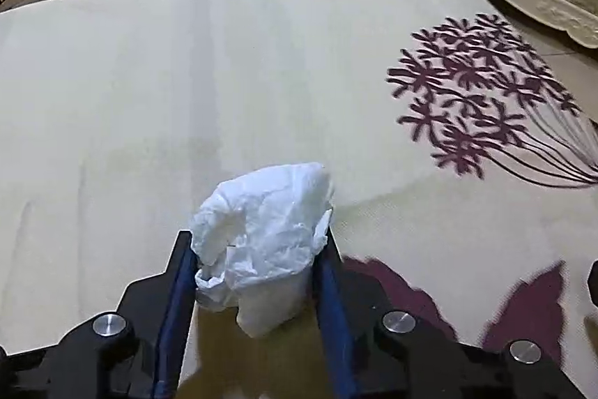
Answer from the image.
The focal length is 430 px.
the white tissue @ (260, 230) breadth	3.1 centimeters
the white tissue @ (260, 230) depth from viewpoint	9.9 centimeters
